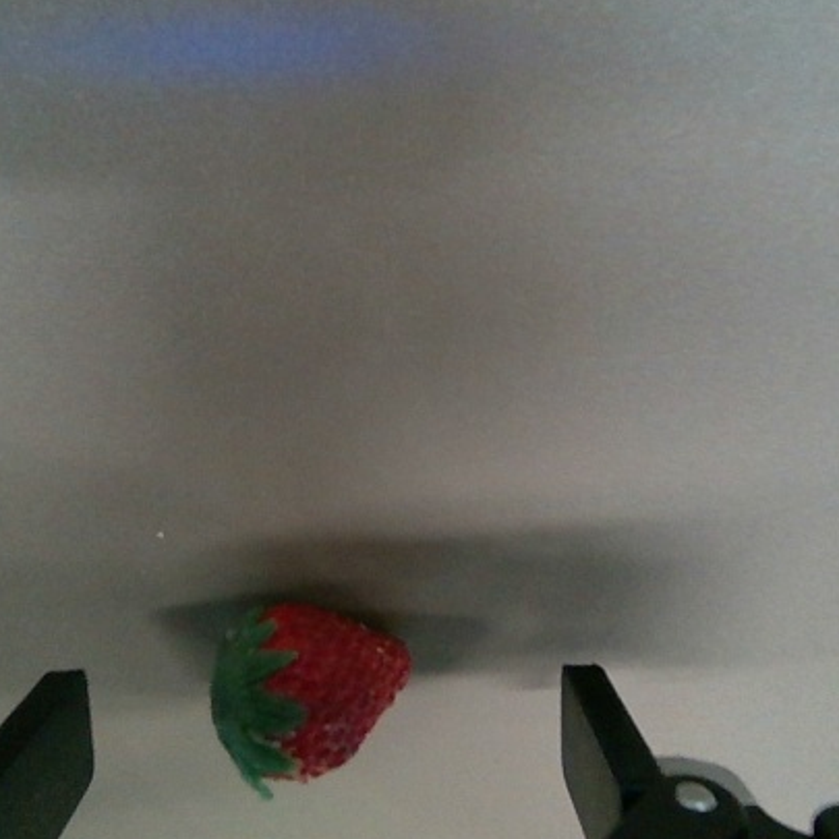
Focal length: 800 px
### What's the grasp width for the red strawberry?
Options: 11.6 cm | 1.6 cm | 6.0 cm | 3.1 cm
3.1 cm

### So how far away from us is the red strawberry in this picture?
Options: 9.5 cm | 14.0 cm
14.0 cm

